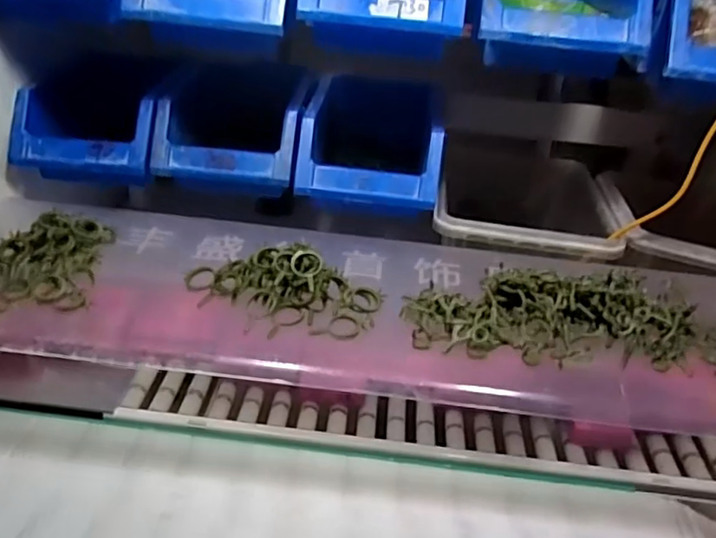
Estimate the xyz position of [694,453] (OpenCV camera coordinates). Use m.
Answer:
(0.263, 0.144, 0.475)

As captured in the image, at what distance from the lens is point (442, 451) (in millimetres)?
459

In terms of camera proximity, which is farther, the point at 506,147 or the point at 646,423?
the point at 506,147

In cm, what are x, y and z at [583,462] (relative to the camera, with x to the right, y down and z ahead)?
(17.3, 14.8, 46.5)

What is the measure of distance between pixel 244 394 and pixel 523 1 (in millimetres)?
430

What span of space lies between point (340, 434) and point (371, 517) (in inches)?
3.27

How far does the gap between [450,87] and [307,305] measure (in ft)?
1.020

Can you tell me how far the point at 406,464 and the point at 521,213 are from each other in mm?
352

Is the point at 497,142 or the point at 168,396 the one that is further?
the point at 497,142

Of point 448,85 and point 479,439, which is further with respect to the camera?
point 448,85

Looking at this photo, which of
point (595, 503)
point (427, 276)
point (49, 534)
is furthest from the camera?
point (427, 276)

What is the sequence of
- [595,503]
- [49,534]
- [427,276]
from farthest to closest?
[427,276]
[595,503]
[49,534]

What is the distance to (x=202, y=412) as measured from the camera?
1.561 ft

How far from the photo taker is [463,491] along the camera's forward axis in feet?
1.362

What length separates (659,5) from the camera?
459mm

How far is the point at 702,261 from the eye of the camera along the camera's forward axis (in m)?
0.490

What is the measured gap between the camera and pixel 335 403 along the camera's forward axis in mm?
488

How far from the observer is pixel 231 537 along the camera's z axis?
0.375 meters

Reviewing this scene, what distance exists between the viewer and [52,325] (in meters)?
0.390

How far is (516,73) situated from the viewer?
0.609 meters

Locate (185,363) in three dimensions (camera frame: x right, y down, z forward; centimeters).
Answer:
(-10.6, 5.8, 37.5)

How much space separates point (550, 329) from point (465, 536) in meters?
0.146

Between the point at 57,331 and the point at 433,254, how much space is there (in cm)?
28.0
